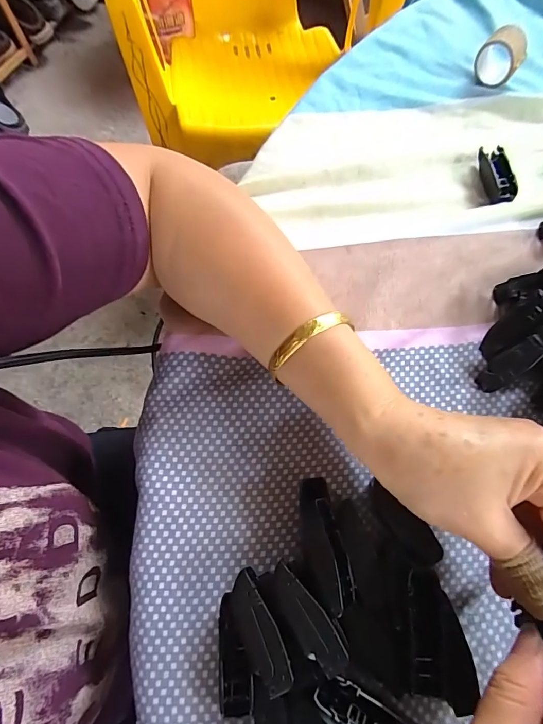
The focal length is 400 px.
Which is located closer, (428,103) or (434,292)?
(434,292)

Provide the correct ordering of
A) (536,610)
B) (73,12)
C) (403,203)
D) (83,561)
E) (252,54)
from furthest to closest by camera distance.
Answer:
1. (73,12)
2. (252,54)
3. (403,203)
4. (83,561)
5. (536,610)

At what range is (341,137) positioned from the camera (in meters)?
0.338

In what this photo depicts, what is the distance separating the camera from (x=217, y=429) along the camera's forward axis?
0.802 feet

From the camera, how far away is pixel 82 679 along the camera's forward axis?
0.231 meters

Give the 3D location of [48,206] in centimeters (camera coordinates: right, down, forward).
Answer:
(-10.1, -6.9, 20.3)

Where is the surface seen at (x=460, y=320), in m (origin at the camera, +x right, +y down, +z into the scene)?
(0.132, -0.027, 0.268)

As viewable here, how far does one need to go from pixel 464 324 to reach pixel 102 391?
1056mm

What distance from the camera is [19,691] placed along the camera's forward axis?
199 mm

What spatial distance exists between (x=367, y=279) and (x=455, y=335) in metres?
0.072

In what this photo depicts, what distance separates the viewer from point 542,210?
29.2cm

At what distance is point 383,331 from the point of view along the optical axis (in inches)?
10.30

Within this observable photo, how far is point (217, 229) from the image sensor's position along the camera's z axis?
0.746 feet

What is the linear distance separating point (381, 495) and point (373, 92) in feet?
1.101

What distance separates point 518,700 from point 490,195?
0.315 meters

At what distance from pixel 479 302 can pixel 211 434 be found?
0.204 meters

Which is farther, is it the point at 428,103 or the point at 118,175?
the point at 428,103

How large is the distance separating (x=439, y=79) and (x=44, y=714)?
1.748 feet

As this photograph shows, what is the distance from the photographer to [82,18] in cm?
186.4

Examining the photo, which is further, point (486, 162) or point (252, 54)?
point (252, 54)

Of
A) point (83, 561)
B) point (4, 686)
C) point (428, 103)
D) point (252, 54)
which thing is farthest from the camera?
point (252, 54)

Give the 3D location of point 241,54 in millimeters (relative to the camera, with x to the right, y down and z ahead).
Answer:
(-67, -784, 1142)

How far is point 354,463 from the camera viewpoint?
23.0cm
